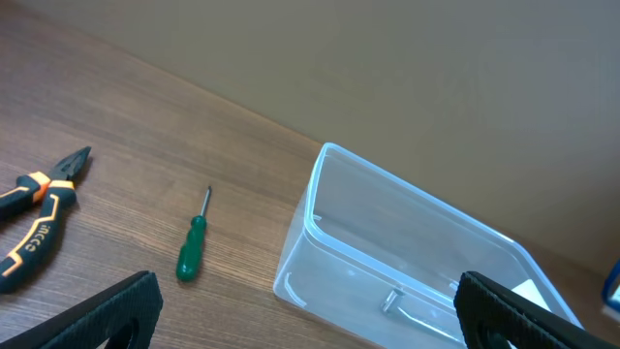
Input: From the jaws, how far left or right is the pliers at [44, 187]?
Output: Left by 22.0 cm.
Input: Do you need to move left to be aligned with the screwdriver at [190, 256]? (yes/no)
Output: Yes.
Input: lateral delta fingertips to the container at [382, 248]
Output: Right by 9.9 cm.
Input: After a 7 cm push forward along its pointing axis, is the end effector still shy of the pliers at [44, 187]? (yes/no)
Output: Yes.
